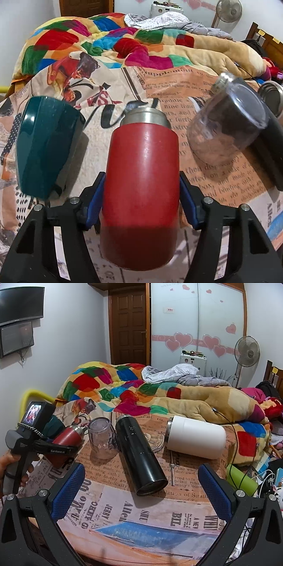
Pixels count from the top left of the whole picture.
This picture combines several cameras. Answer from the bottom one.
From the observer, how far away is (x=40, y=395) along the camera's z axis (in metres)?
1.138

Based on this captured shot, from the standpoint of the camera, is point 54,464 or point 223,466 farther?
point 223,466

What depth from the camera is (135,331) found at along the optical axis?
7.284 feet

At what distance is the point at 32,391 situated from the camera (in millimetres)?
1014

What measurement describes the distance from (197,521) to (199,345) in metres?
2.137

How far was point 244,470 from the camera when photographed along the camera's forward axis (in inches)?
16.25

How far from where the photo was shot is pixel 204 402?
0.616 metres

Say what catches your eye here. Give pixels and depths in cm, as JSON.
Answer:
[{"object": "black flask", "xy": [140, 454], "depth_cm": 25.2}, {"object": "red cup", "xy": [68, 434], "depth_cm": 31.3}, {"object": "white flask", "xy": [196, 438], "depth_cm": 26.7}, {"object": "newspaper-print table", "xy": [144, 522], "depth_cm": 19.8}]

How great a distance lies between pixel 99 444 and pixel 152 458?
0.125 m

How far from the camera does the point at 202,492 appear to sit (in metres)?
0.237

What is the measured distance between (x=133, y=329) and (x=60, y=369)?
1.676 metres

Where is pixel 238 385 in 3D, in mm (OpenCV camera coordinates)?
(1606, -647, 1738)

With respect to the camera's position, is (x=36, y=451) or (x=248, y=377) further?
(x=248, y=377)

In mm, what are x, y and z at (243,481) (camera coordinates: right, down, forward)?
(365, 201, 344)

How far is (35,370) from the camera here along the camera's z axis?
102.5cm

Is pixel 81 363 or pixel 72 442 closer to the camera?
pixel 72 442

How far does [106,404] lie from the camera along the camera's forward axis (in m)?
0.704

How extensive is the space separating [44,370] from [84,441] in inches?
55.69
